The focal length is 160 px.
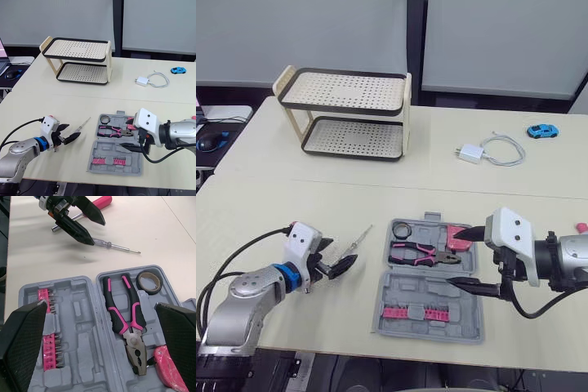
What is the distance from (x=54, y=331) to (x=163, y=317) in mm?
161

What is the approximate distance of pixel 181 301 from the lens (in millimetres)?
271

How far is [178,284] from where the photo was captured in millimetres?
287

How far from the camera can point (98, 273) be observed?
0.266m

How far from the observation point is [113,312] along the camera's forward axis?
23.7cm

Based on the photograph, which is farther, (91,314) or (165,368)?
(91,314)

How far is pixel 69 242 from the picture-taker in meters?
0.330

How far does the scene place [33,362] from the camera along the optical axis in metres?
0.075

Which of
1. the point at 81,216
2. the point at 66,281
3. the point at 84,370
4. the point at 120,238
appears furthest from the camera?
the point at 81,216

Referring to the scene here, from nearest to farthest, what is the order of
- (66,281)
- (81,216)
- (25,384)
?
(25,384)
(66,281)
(81,216)

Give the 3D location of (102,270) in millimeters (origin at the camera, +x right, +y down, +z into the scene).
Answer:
(8, -44, 298)

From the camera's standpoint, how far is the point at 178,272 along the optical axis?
0.300m

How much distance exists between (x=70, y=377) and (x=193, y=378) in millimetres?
161

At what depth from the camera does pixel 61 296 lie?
0.848 ft

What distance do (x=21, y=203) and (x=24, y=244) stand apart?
0.150 m

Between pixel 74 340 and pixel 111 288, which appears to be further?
pixel 111 288

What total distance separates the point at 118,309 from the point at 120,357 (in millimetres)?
72

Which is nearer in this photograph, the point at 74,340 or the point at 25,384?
the point at 25,384

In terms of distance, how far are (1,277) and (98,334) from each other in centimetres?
107.3

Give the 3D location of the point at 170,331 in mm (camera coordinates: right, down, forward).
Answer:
(39, 20, 87)

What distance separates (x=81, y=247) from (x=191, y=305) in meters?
0.222

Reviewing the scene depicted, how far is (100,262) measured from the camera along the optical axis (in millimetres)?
306

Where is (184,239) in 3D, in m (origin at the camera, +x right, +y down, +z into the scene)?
(0.184, -0.116, 0.345)
